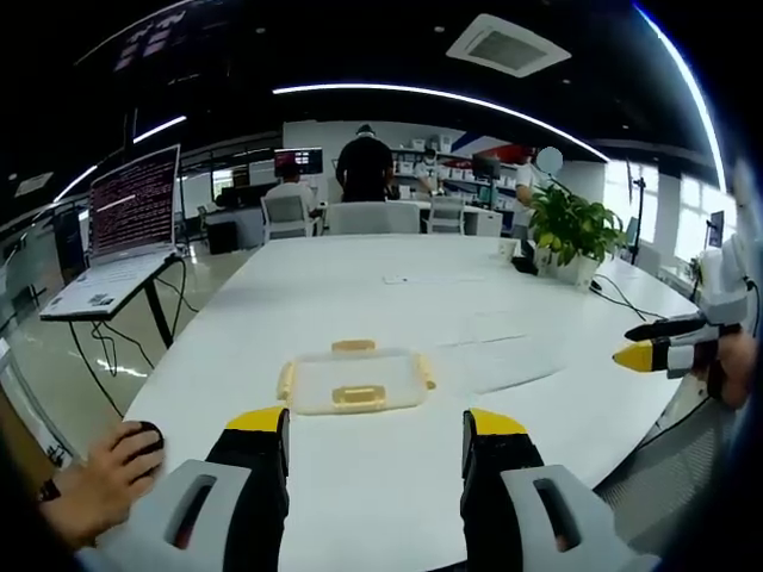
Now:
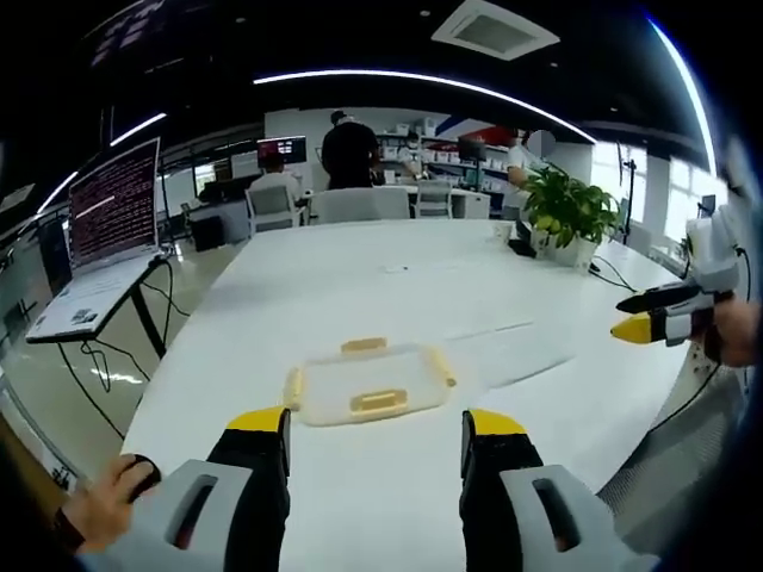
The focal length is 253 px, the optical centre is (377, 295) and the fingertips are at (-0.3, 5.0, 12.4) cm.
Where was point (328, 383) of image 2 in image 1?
[318, 377]
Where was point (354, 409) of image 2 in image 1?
[337, 401]
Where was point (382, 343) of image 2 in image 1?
[370, 345]
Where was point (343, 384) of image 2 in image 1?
[331, 379]
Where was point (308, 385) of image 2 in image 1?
[298, 378]
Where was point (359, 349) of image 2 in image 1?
[349, 349]
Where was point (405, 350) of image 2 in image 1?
[395, 354]
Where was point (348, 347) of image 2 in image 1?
[339, 346]
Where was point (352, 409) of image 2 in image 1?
[334, 401]
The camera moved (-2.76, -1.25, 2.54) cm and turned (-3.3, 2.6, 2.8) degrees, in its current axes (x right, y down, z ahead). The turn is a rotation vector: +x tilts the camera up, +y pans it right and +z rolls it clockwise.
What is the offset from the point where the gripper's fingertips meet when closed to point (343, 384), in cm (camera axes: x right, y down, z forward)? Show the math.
Same point in image 1: (331, 379)
Lens distortion: small
Corrected for the turn = (331, 379) rotated by (3.3, -2.6, -2.8) degrees = (324, 366)
Parallax in x = 324 - 343 = -19 px
Pixels from centre = 324 - 377 = -53 px
Depth = (focal length · move right - pixels from centre · move ahead) / parallax = (253 · (-2.76) - (-53) · 2.54) / (-19) = (-698.28 - (-134.62)) / (-19) = -563.66 / (-19) = 29.7 cm
Right of the camera ≈ -4.1 cm
Down from the camera ≈ 10.9 cm
From the fingertips = (right, down, depth) - fingertips = (-4.1, 10.9, 29.7) - (-0.3, 5.0, 12.4) = (-3.8, 5.9, 17.3) cm
Between the fingers? no
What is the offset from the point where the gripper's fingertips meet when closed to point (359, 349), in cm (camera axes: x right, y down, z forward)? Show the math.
Same point in image 1: (349, 349)
Lens distortion: small
Corrected for the turn = (349, 349) rotated by (3.3, -2.6, -2.8) degrees = (340, 336)
Parallax in x = 340 - 359 = -19 px
Pixels from centre = 340 - 377 = -37 px
Depth = (focal length · move right - pixels from centre · move ahead) / parallax = (253 · (-2.76) - (-37) · 2.54) / (-19) = (-698.28 - (-93.98)) / (-19) = -604.3 / (-19) = 31.8 cm
Right of the camera = (x - centre x) · depth / focal length = (359 - 377) · 31.8 / 253 = -2.3 cm
Down from the camera = (y - centre y) · depth / focal length = (349 - 295) · 31.8 / 253 = 6.8 cm
From the fingertips = (right, down, depth) - fingertips = (-2.3, 6.8, 31.8) - (-0.3, 5.0, 12.4) = (-2.0, 1.8, 19.4) cm
Between the fingers? no
